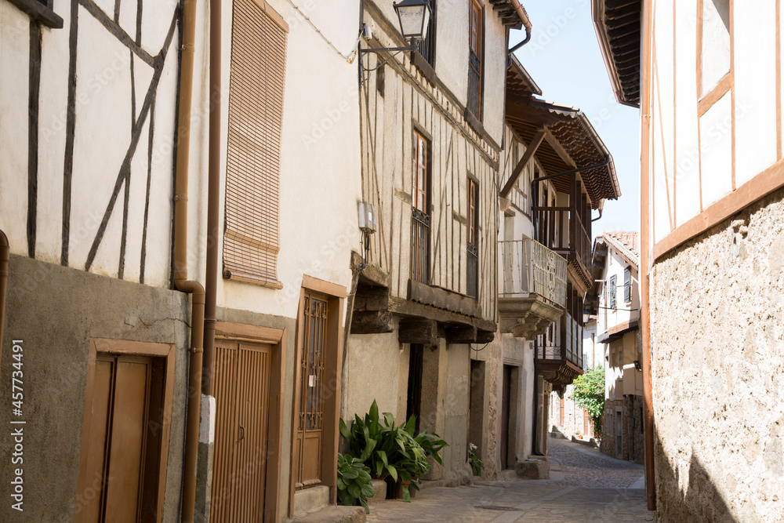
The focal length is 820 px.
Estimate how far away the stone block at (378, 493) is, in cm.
953.1
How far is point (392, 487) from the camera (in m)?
9.914
